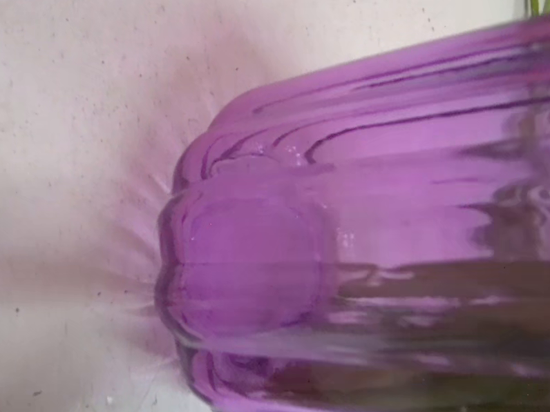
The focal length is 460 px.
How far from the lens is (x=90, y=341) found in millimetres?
120

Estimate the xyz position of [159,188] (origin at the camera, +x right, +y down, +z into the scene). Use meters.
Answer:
(-0.036, -0.005, 0.139)

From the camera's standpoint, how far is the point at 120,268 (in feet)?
0.420

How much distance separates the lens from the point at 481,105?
8.2 cm

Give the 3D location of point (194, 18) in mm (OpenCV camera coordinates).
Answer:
(-28, -60, 155)

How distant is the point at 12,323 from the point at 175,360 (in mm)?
50

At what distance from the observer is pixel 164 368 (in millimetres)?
135

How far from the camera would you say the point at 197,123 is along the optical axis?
0.497 ft

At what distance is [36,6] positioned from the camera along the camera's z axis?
0.384 feet

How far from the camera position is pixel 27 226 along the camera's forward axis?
11.0cm

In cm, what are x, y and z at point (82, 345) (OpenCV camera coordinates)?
(-5.2, 3.5, 11.8)

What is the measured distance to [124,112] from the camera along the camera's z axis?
0.133 meters

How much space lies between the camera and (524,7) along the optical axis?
37.2 cm
